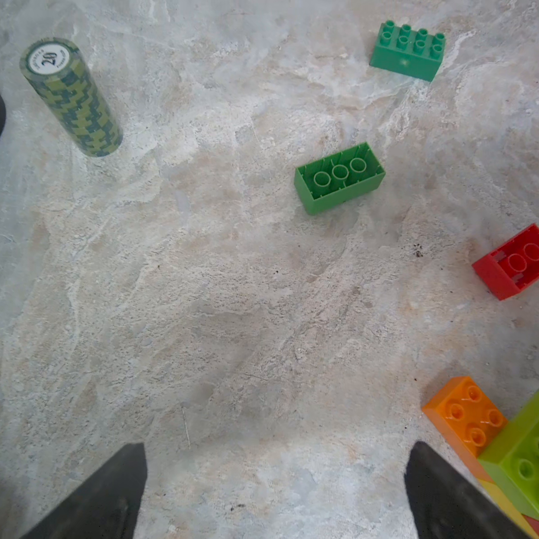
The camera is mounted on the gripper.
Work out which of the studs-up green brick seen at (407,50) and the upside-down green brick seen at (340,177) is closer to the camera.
the upside-down green brick
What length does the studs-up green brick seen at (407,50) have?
approx. 6.2cm
